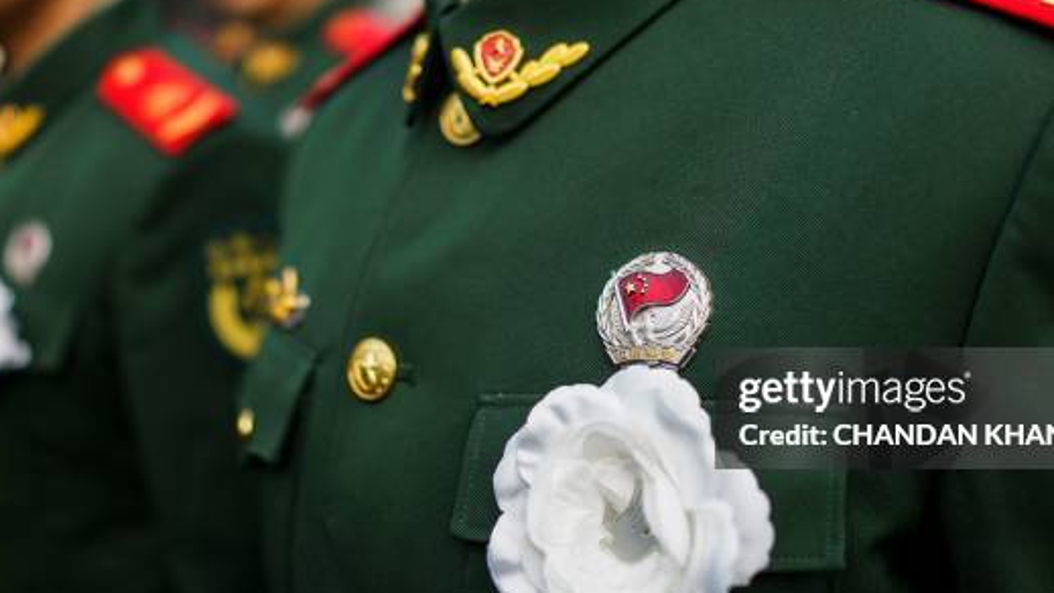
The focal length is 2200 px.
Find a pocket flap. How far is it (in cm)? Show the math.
Pixel: (784, 488)
Edges: (464, 455), (841, 524)
Apparent size = sqrt((841 - 464)^2 + (524 - 455)^2) = 383 px
Real size ≈ 12.0 cm
Depth = focal length * real size / apparent size = 2200 * 12.0 / 383 = 68.9 cm
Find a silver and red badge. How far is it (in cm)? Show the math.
Pixel: (654, 311)
Edges: (612, 360), (693, 265)
Apparent size = sqrt((693 - 612)^2 + (360 - 265)^2) = 125 px
Real size ≈ 4.0 cm
Depth = focal length * real size / apparent size = 2200 * 4.0 / 125 = 70.4 cm
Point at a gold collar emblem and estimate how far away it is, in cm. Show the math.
Pixel: (510, 68)
Edges: (457, 76), (589, 51)
Apparent size = sqrt((589 - 457)^2 + (76 - 51)^2) = 134 px
Real size ≈ 4.8 cm
Depth = focal length * real size / apparent size = 2200 * 4.8 / 134 = 78.8 cm
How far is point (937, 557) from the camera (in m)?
0.71
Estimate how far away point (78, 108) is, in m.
1.18
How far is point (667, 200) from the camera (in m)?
0.73
